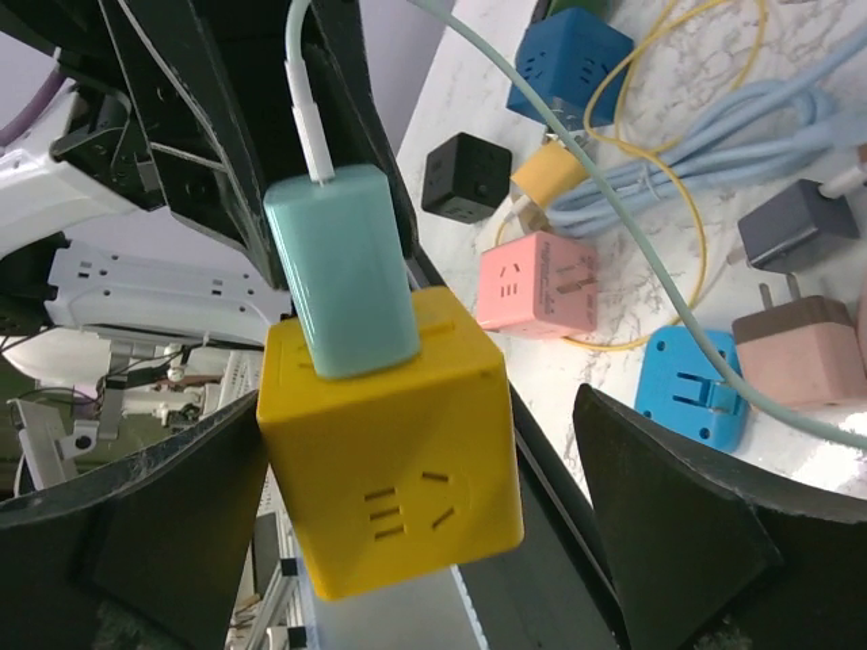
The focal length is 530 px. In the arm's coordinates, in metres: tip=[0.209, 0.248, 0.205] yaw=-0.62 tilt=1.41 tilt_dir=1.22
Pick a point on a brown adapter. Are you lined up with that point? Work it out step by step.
Brown adapter: pixel (799, 355)
Going straight down, the gripper lands at: (424, 400)
Error right in the image: about 0.027 m
Error up in the image: about 0.034 m
Image right, in the arm's axes = (cos(yaw), sin(yaw)) = (cos(-0.62), sin(-0.62)) = (0.814, -0.581)
Image up, in the arm's axes = (-sin(yaw), cos(yaw)) = (0.581, 0.814)
Move = error right * image right + error up * image up = 0.027 * (0.814, -0.581) + 0.034 * (0.581, 0.814) = (0.042, 0.012) m
Goal = tip + move = (0.209, 0.248) + (0.042, 0.012) = (0.251, 0.260) m
Length of the move = sqrt(0.042^2 + 0.012^2) = 0.044 m
Lined up (within 0.02 m)? 0.044 >= 0.02, so no
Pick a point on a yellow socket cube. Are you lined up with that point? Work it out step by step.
Yellow socket cube: pixel (396, 467)
Going straight down, the gripper lands at: (424, 400)
Error right in the image: about 0.014 m (measured parallel to the ground, though from here the point appears left of the landing spot)
Error up in the image: about -0.021 m
Image right, in the arm's axes = (cos(yaw), sin(yaw)) = (cos(-0.62), sin(-0.62)) = (0.814, -0.581)
Image up, in the arm's axes = (-sin(yaw), cos(yaw)) = (0.581, 0.814)
Move = error right * image right + error up * image up = 0.014 * (0.814, -0.581) + (-0.021) * (0.581, 0.814) = (-0.001, -0.025) m
Goal = tip + move = (0.209, 0.248) + (-0.001, -0.025) = (0.208, 0.223) m
Length of the move = sqrt((-0.001)^2 + (-0.025)^2) = 0.025 m
Lined up (within 0.02 m)? 0.025 >= 0.02, so no
